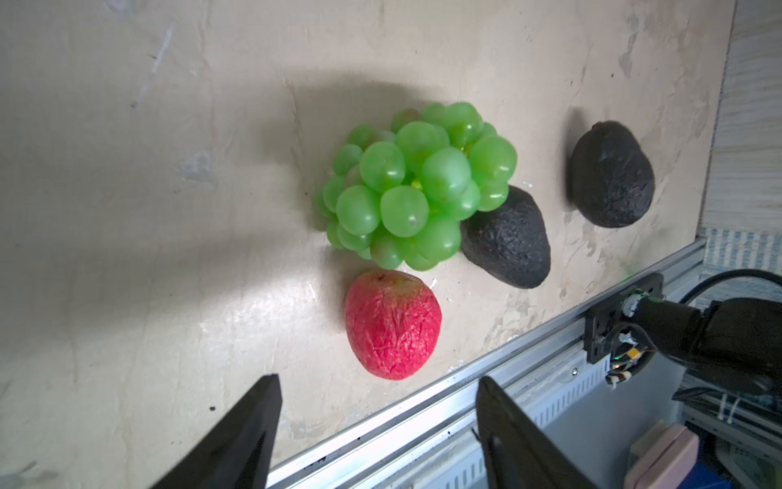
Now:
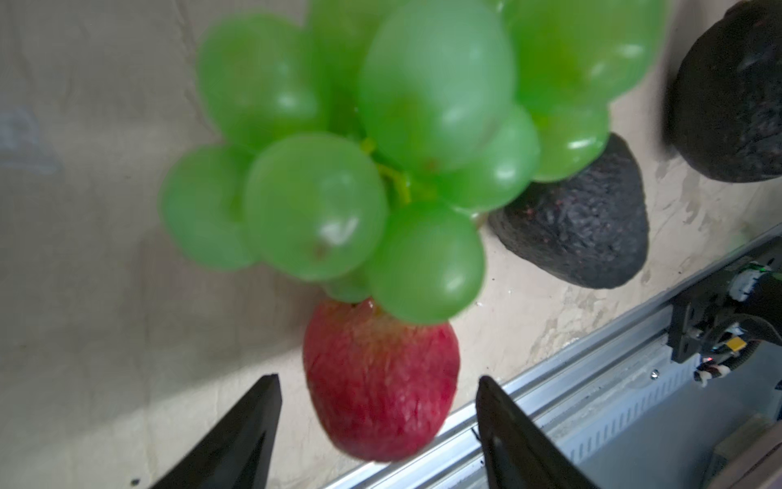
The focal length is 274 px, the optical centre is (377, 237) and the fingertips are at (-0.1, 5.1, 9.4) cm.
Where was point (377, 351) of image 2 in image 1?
[398, 301]
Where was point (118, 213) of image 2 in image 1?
[242, 215]
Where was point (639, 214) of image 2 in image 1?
[540, 238]
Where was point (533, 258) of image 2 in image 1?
[484, 264]
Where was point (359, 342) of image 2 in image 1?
[387, 296]
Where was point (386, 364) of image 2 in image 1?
[403, 309]
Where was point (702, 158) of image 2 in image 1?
[587, 211]
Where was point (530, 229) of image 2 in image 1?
[481, 243]
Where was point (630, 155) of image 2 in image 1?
[534, 203]
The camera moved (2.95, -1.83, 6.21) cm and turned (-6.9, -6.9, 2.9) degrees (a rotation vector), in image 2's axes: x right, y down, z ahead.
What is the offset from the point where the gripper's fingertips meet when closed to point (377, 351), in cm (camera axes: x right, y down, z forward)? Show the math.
Match in image 1: (398, 301)
Lens distortion: small
Corrected for the turn = (398, 301) rotated by (6.9, 6.9, -2.9) degrees = (433, 266)
Shift in y = 266 - 351 = -85 px
Pixels from centre = 266 - 237 = 29 px
Depth = (focal length * move down - pixels from centre * move ahead) / shift = (274 * (-1.83) - 29 * 6.21) / (-85) = (-501.42 - 180.09) / (-85) = -681.51 / (-85) = 8.0 cm
Right of the camera ~ 0.0 cm
Down from the camera ~ 3.1 cm
From the fingertips = (right, down, depth) - fingertips = (0.0, 3.1, 8.0) - (-0.1, 5.1, 9.4) = (0.1, -2.0, -1.4) cm
If I closed now, would that point be between the fingertips? no
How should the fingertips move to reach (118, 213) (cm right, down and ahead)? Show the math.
Match in image 1: (242, 215)
Lens distortion: small
Corrected for the turn = (242, 215) rotated by (6.9, 6.9, -2.9) degrees = (278, 189)
Shift in x = 278 - 118 = 160 px
Pixels from centre = 278 - 377 = -99 px
Depth = (focal length * move right - pixels from centre * move ahead) / shift = (274 * 2.95 - (-99) * 6.21) / 160 = (808.3 - (-614.79)) / 160 = 1423.09 / 160 = 8.9 cm
Right of the camera = (x - centre x) * depth / focal length = (118 - 377) * 8.9 / 274 = -8.4 cm
Down from the camera = (y - centre y) * depth / focal length = (213 - 237) * 8.9 / 274 = -0.8 cm
From the fingertips = (right, down, depth) - fingertips = (-8.4, -0.8, 8.9) - (-0.1, 5.1, 9.4) = (-8.3, -5.9, -0.5) cm
If I closed now, would that point be between the fingertips? no
